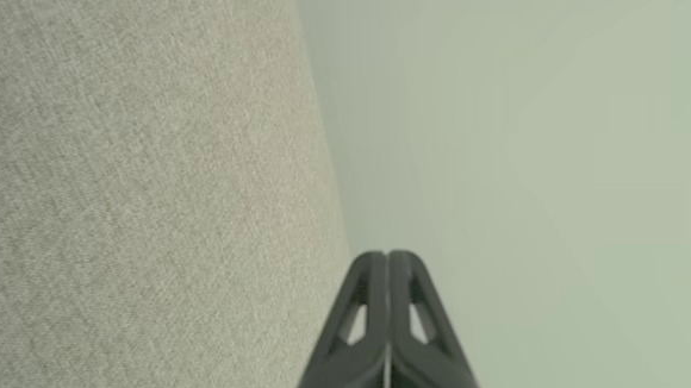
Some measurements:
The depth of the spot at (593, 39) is 690 millimetres.
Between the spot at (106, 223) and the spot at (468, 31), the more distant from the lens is the spot at (468, 31).
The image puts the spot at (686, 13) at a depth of 657 millimetres.
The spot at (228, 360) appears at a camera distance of 253 millimetres.
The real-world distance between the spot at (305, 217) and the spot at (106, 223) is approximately 185 millimetres.
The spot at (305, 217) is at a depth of 362 millimetres.
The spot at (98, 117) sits 184 millimetres from the camera.
